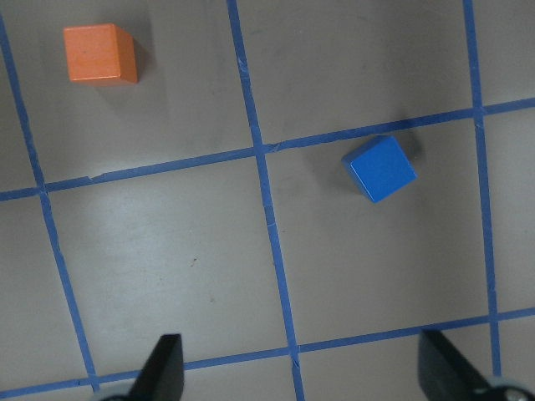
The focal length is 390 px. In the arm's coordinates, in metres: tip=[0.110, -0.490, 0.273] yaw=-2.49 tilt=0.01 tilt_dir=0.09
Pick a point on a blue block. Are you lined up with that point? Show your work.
Blue block: pixel (378, 166)
Where the gripper would land: (283, 226)
Gap right in the image ≈ 0.092 m
Gap up in the image ≈ 0.066 m
Image right, in the arm's axes = (cos(yaw), sin(yaw)) = (cos(-2.49), sin(-2.49)) = (-0.795, -0.606)
Image up, in the arm's axes = (-sin(yaw), cos(yaw)) = (0.606, -0.795)
Move = gap right · image right + gap up · image up = 0.092 · (-0.795, -0.606) + 0.066 · (0.606, -0.795) = (-0.033, -0.108) m
Target = tip + move = (0.110, -0.490) + (-0.033, -0.108) = (0.077, -0.598) m
Distance to move = √((-0.033)² + (-0.108)²) = 0.113 m
Lined up (within 0.02 m)? 0.113 ≥ 0.02, so no
